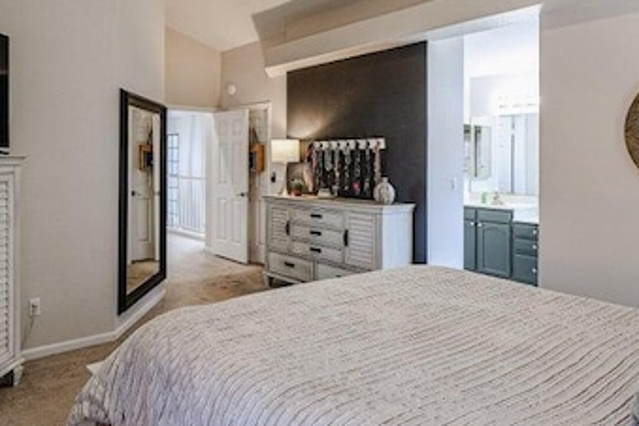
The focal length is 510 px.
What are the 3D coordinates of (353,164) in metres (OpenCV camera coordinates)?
(0.30, -0.51, 5.24)

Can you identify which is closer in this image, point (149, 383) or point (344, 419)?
point (344, 419)

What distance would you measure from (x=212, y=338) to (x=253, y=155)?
481 cm

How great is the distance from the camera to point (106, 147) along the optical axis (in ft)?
11.4

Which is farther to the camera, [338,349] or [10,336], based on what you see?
[10,336]

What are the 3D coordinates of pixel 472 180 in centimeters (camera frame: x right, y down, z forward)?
(170, -42, 622)

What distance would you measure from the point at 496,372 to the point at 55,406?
2.25 m

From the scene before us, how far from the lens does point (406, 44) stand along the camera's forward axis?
15.3 ft

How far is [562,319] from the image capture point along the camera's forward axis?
2.11 metres

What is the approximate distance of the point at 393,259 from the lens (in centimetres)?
456

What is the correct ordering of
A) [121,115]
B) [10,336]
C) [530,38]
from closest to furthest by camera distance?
[10,336] < [121,115] < [530,38]

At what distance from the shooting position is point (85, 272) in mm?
3437

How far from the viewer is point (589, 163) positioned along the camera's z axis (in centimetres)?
359

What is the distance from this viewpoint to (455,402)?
1.34 m

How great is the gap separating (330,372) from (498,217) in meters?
4.17

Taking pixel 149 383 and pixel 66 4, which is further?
pixel 66 4

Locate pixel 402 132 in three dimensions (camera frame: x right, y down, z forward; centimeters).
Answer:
(73, -77, 487)

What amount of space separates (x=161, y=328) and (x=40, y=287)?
2.01m

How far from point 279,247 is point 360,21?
234 cm

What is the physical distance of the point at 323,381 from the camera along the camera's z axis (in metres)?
1.38

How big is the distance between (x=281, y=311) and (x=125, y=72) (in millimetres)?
2553

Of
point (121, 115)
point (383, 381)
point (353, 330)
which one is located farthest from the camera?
point (121, 115)

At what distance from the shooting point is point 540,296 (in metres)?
2.42
